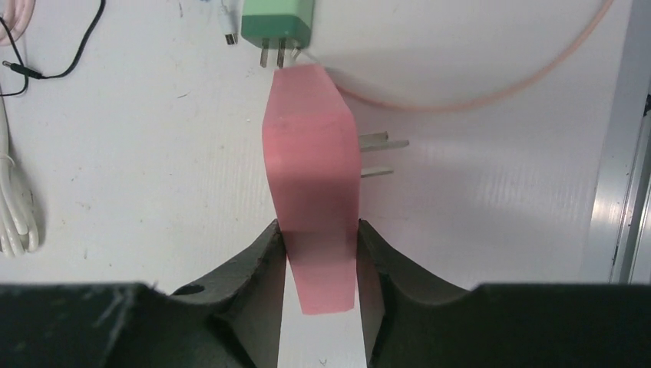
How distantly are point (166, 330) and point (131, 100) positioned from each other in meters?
0.303

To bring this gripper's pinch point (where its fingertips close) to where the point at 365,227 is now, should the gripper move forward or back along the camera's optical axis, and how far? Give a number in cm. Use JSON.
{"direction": "back", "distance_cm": 1.9}

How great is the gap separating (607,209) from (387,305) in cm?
17.3

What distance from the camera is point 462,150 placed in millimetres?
194

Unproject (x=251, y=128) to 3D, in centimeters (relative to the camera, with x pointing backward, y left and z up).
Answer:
(-24.7, 5.6, 4.4)

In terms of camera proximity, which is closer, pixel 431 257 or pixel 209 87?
pixel 431 257

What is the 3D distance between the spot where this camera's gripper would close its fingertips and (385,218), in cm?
7.5

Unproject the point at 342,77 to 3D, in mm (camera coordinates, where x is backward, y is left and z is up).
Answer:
(-219, -11, 72)

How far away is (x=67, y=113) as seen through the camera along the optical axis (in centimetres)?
32.2

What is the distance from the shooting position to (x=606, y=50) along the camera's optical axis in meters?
0.166

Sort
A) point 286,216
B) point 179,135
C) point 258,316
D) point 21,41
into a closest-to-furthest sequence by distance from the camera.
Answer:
point 258,316 < point 286,216 < point 179,135 < point 21,41

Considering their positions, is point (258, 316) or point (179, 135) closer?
point (258, 316)

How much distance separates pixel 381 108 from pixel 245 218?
0.425 ft

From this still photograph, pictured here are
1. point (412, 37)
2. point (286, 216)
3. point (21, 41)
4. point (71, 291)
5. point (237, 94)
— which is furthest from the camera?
point (21, 41)

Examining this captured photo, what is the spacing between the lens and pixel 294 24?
0.655 ft

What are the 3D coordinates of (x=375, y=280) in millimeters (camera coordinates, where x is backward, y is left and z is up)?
(-94, -14, -27)

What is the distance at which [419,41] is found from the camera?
0.199 metres

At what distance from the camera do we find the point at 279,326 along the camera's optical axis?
0.123 m

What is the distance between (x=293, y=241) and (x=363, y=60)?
13.8 cm

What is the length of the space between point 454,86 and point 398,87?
1.31 inches

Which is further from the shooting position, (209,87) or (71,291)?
(209,87)

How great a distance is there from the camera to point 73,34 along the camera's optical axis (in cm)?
30.9

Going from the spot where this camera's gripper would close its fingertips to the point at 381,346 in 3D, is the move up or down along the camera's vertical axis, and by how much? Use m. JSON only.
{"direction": "down", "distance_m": 0.025}

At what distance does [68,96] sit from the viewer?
0.319 metres

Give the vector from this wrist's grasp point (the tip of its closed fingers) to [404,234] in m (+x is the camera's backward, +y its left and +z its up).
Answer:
(-0.060, -0.051, -0.013)

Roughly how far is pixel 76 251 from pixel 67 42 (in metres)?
0.203

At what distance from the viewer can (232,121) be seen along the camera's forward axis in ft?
0.829
